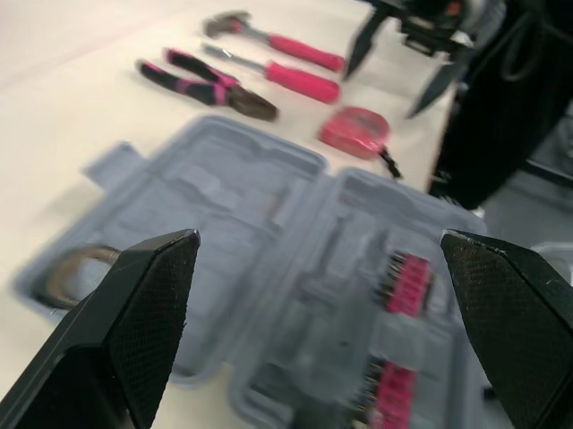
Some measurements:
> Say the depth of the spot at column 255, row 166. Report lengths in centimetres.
29.8 cm
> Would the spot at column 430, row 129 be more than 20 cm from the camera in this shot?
yes
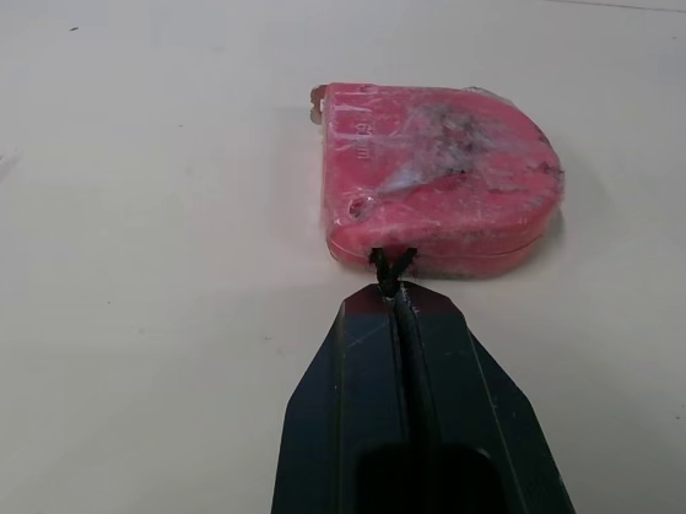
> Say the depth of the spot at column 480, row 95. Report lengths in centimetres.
13.3 cm
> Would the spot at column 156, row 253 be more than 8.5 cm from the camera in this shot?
yes
